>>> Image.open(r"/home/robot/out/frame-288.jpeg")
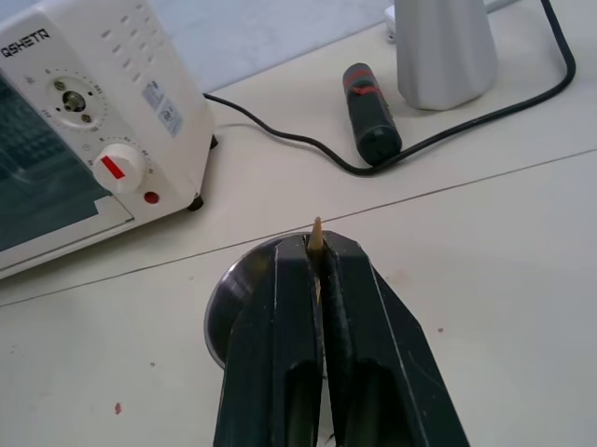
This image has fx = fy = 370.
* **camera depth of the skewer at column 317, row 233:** 0.094 meters
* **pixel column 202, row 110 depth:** 0.407 meters
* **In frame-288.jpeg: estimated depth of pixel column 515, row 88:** 0.305 meters
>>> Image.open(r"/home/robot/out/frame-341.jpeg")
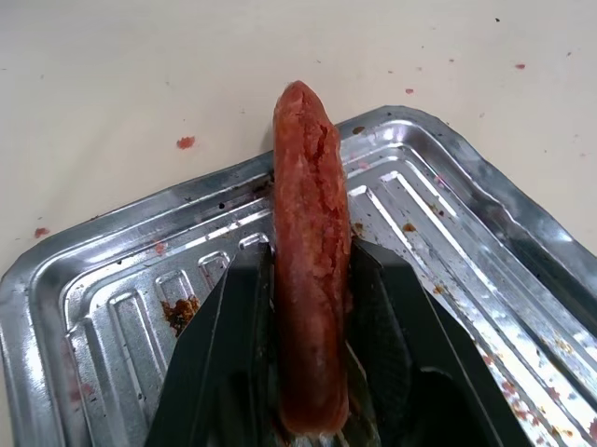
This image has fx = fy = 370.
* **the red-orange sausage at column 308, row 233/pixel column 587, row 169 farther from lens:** pixel column 587, row 169
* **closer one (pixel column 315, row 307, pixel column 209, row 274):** pixel column 315, row 307
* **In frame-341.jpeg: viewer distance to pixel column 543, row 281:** 0.103 meters
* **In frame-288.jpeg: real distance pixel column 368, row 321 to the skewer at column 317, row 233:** 0.034 meters
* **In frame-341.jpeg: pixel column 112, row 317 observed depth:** 0.104 meters
